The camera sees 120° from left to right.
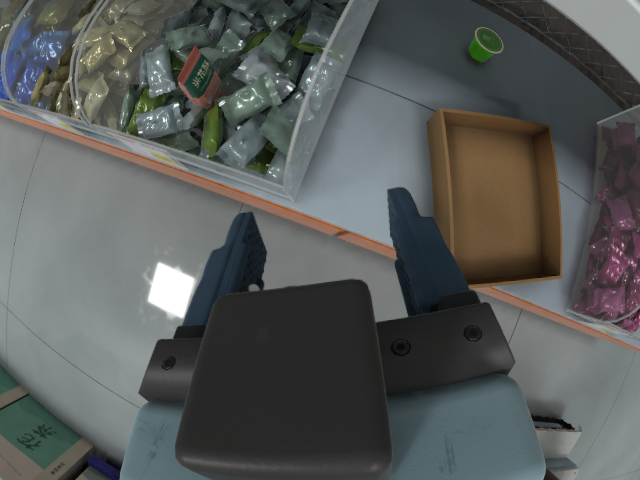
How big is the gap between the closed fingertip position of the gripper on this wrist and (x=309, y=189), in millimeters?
192

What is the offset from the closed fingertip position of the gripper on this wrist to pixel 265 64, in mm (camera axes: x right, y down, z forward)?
(-57, -170, 115)

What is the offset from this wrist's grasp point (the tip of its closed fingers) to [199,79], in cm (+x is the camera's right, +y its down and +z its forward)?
(-11.3, -13.9, 8.3)

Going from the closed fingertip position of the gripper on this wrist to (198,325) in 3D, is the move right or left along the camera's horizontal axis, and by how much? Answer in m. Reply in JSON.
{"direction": "left", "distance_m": 0.042}

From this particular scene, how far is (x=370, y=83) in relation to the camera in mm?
346

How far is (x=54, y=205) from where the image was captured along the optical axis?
27.44 inches

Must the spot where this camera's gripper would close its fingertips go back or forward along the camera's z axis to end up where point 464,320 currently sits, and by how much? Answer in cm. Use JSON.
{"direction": "back", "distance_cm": 9.1}

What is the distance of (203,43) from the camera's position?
0.279 meters

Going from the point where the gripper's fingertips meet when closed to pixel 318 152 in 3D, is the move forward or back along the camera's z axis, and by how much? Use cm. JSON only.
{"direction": "forward", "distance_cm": 18.6}

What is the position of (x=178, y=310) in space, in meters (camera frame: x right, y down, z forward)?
(-0.357, 0.178, 0.702)

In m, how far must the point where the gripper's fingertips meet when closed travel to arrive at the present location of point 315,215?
0.186

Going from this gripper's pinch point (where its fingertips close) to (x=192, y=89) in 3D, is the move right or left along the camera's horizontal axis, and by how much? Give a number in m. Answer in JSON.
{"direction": "left", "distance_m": 0.119}

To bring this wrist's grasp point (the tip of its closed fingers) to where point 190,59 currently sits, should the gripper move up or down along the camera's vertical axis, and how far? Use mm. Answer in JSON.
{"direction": "up", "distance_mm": 152}

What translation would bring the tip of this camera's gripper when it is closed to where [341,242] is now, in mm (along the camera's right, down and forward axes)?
(48, 15, 551)

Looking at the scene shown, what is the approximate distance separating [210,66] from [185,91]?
0.034 m

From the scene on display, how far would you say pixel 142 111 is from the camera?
28.2 cm

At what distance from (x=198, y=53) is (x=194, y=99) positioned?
4.9 centimetres

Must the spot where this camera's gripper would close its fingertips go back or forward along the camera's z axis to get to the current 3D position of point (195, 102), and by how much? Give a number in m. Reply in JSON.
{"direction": "forward", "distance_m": 0.116}

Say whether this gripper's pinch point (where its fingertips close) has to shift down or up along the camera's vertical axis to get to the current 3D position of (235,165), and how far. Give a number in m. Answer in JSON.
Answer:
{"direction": "up", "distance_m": 0.063}

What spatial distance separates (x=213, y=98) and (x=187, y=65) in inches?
2.40
